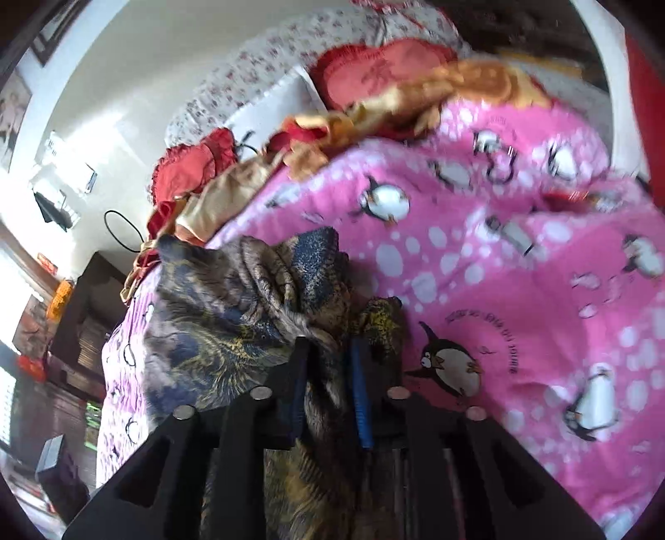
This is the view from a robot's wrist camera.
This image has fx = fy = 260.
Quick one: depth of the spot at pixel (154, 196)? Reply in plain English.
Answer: Roughly 0.766 metres from the viewpoint.
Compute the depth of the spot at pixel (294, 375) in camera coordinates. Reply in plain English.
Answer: It's 0.089 metres away.
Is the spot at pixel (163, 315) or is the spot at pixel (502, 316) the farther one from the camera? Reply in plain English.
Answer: My answer is the spot at pixel (163, 315).
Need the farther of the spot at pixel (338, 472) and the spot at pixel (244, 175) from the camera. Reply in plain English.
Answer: It would be the spot at pixel (244, 175).
